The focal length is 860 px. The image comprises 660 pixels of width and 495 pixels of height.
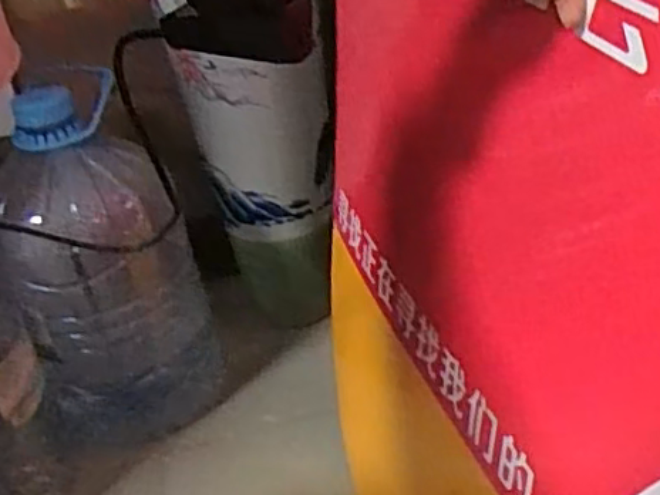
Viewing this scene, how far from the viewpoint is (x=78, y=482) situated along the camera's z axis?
95.3 cm

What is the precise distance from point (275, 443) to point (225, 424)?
67mm

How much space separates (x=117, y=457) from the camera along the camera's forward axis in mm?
962

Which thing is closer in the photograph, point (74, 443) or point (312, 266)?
point (74, 443)

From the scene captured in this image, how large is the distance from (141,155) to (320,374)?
12.98 inches

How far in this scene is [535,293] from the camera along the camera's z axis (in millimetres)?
571

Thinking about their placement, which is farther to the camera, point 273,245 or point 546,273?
point 273,245

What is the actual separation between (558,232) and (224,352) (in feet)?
2.142

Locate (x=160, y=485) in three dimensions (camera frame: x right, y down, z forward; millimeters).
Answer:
(-182, 255, 934)

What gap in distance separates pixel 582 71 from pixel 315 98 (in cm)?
53.2

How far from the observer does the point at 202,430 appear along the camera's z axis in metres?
0.987

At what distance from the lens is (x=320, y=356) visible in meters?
1.034

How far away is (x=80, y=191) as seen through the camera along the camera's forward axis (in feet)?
2.854

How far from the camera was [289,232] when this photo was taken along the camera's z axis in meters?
1.039

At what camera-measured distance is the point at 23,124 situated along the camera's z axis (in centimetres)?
86.5

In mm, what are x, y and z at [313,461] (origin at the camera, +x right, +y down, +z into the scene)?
(-17, 229, 926)

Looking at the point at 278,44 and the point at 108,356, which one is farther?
the point at 108,356

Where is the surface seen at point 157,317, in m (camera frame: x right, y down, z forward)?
(-0.185, 0.076, 0.937)

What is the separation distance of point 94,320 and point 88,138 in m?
0.183

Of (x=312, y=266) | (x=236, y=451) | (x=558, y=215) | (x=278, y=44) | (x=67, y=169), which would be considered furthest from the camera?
(x=312, y=266)

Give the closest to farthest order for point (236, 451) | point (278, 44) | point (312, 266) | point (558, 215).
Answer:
point (278, 44) < point (558, 215) < point (236, 451) < point (312, 266)

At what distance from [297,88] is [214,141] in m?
0.123

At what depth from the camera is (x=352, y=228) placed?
2.662 ft
